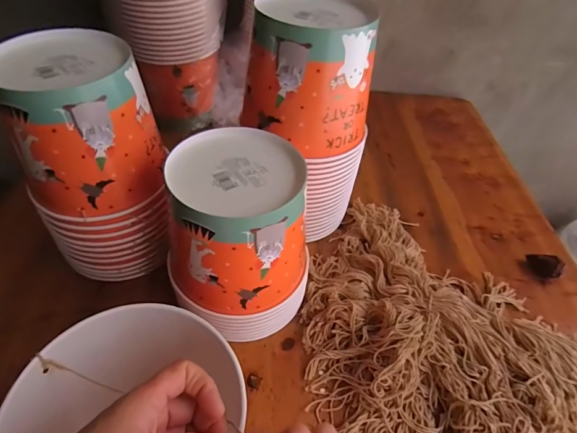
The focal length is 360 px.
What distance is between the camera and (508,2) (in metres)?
0.770

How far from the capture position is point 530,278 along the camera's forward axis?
1.707ft

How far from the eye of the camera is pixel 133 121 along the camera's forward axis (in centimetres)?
36.5

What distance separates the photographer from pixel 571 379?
0.376 m

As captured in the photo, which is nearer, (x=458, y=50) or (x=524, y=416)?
(x=524, y=416)

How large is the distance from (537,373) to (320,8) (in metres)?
0.441

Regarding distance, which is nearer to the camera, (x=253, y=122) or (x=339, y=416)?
(x=339, y=416)

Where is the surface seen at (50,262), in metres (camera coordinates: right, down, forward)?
(-0.318, 0.062, 0.474)

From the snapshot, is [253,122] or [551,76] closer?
[253,122]

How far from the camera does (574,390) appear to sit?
37.2 cm

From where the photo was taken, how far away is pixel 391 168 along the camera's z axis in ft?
2.180

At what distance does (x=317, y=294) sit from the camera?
451mm

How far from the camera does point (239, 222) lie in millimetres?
301

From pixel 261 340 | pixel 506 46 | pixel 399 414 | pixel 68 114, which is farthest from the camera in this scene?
pixel 506 46

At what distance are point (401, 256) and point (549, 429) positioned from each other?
0.230 metres

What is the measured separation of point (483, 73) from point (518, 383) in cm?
72.1

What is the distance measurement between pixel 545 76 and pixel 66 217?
3.258 feet

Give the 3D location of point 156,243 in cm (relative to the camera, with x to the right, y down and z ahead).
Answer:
(-16.6, 3.4, 45.1)

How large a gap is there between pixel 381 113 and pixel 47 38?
60.7 centimetres

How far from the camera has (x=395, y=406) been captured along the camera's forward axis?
0.361 metres

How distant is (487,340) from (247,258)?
0.277m

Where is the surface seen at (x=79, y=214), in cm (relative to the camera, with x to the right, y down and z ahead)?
(-21.9, -0.2, 37.5)

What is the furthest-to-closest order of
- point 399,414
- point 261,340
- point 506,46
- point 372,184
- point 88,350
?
1. point 506,46
2. point 372,184
3. point 261,340
4. point 399,414
5. point 88,350
